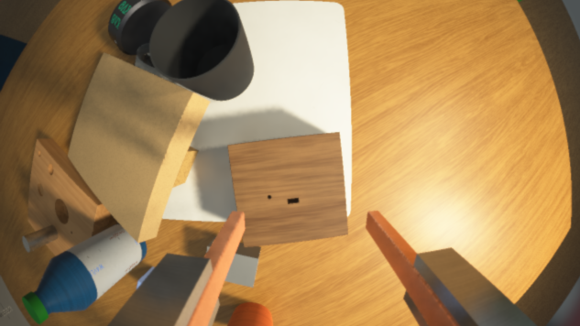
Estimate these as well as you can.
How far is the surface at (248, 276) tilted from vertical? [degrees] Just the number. 90
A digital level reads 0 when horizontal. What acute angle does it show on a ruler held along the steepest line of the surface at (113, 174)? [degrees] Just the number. 14
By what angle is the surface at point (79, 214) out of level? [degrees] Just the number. 0
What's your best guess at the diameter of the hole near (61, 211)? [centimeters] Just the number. 4.2
